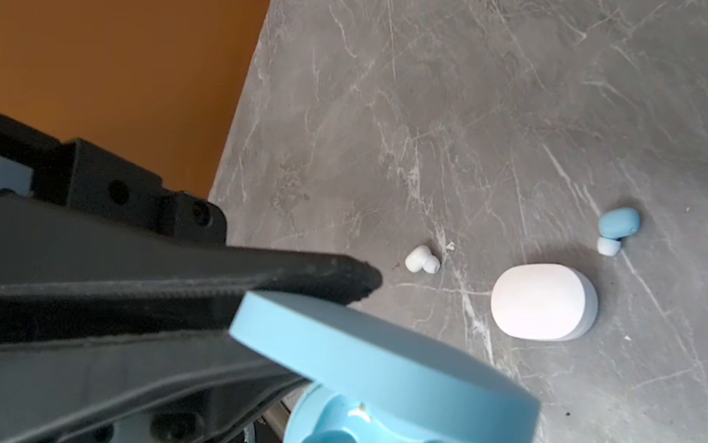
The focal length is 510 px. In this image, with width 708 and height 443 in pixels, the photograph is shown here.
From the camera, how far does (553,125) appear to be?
32.1 cm

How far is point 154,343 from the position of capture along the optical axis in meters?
0.096

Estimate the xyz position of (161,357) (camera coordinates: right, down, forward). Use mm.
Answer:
(-35, 24, 95)

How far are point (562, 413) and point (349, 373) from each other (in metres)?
0.249

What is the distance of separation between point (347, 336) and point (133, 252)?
0.051 meters

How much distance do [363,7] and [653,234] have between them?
0.345 metres

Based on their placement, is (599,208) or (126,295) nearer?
(126,295)

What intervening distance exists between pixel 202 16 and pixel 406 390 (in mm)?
675

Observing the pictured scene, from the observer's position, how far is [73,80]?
0.621 meters

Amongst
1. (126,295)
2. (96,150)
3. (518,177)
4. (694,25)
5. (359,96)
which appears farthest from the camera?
(359,96)

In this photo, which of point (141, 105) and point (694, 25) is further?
point (141, 105)

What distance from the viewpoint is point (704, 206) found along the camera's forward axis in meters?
0.244

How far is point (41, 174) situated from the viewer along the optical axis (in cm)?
14.6

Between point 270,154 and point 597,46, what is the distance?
0.367 m

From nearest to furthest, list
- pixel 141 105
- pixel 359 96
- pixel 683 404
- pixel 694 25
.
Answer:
pixel 683 404
pixel 694 25
pixel 359 96
pixel 141 105

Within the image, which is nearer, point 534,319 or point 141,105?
point 534,319

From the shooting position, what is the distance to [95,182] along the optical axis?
14.9 cm

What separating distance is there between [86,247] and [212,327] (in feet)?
0.093

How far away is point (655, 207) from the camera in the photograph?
10.30 inches

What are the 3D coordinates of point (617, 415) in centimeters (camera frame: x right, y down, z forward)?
(14.3, 9.8, 25.3)

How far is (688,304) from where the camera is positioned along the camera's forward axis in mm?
239

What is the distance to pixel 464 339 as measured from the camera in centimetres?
33.8

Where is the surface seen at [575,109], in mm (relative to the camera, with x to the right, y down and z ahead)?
(139, -64, 310)
